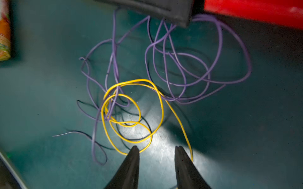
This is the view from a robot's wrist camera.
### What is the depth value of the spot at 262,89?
97 mm

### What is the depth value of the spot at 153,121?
131 mm

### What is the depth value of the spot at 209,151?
111 mm

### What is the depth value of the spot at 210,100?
111 mm

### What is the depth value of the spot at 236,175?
104 mm

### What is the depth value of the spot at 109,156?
154 mm

